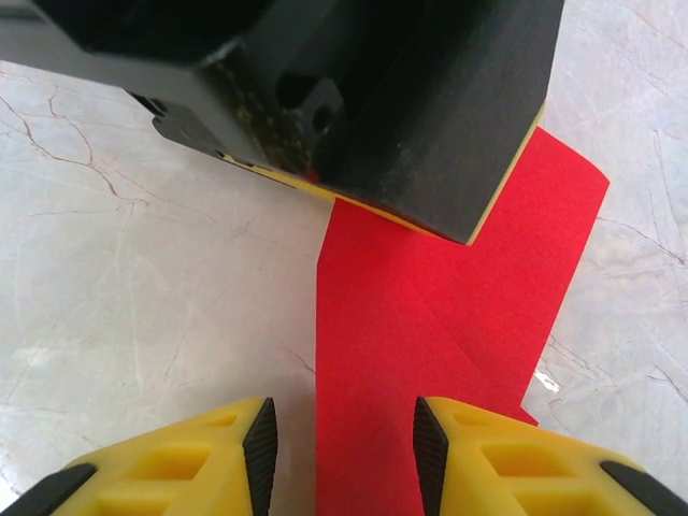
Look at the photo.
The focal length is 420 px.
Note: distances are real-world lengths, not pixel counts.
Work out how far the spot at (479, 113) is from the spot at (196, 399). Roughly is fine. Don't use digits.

nine centimetres

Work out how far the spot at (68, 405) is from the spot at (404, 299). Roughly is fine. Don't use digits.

nine centimetres

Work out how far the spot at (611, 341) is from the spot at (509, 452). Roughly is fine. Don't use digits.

nine centimetres

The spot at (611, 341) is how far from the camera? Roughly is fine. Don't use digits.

fourteen centimetres

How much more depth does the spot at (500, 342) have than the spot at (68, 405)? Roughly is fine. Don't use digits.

three centimetres

